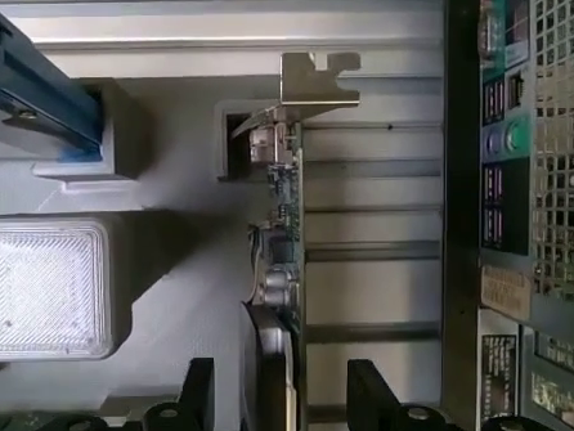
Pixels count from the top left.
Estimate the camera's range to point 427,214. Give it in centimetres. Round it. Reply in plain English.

From the viewpoint of this photo, point 427,214 is 25 centimetres away.

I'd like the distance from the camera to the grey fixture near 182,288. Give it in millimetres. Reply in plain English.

The camera is separated from the grey fixture near 182,288 by 233 millimetres.

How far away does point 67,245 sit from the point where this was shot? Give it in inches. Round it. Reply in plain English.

Point 67,245 has a depth from the camera of 4 inches.

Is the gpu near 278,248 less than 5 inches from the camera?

No

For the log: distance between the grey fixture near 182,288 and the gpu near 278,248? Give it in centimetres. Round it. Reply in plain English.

Measured in 3D, the distance from the grey fixture near 182,288 to the gpu near 278,248 is 8 centimetres.

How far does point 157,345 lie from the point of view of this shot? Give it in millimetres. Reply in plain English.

Looking through the camera, point 157,345 is about 232 millimetres away.

